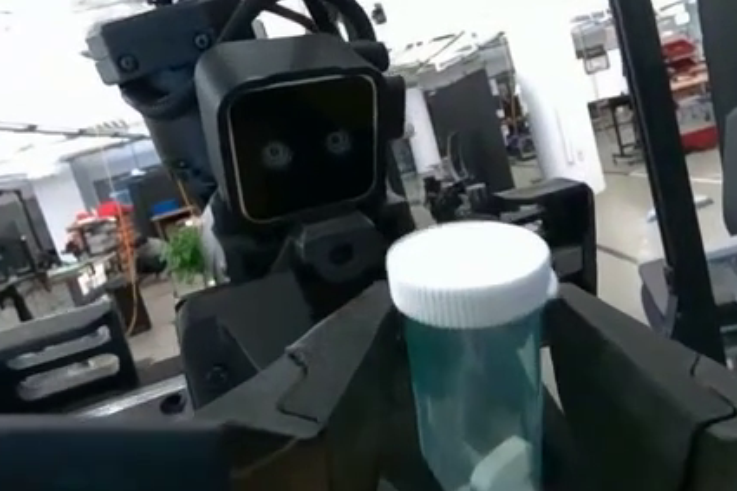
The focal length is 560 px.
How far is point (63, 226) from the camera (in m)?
5.280
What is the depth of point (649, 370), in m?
0.071
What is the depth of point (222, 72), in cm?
16.0
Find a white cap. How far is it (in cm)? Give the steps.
Position in the image: (469, 269)
Opposite edges: (389, 280), (552, 269)
Span in the image = √((552 − 389)² + (280 − 269)²) = 163 px
True span ≈ 2.7 cm
Depth = focal length × true span / span in the image = 560 × 2.7 / 163 = 9.3 cm
